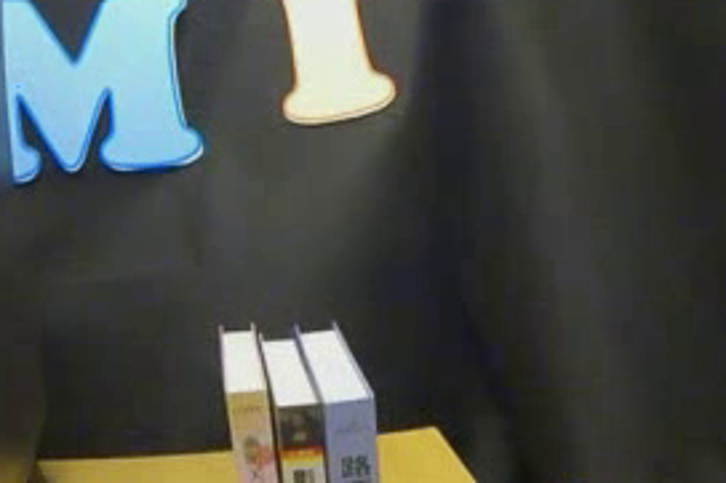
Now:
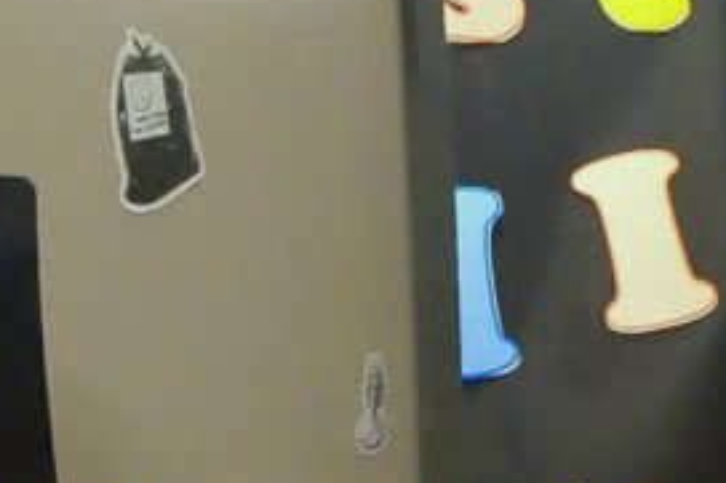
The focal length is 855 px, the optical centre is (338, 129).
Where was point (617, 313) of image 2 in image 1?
[296, 104]
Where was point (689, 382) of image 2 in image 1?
[367, 173]
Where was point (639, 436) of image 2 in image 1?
[317, 225]
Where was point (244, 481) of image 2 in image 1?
out of view
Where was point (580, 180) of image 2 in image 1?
out of view
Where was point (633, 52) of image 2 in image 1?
out of view
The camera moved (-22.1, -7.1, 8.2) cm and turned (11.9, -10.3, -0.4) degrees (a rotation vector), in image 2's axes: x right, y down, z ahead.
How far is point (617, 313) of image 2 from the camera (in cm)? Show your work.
Match in image 1: (296, 104)
Lens distortion: too large to triangulate
Depth by eye ≈ 107.7 cm
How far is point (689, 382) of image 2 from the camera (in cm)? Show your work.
Match in image 1: (367, 173)
Lens distortion: too large to triangulate
Depth by eye ≈ 103.1 cm
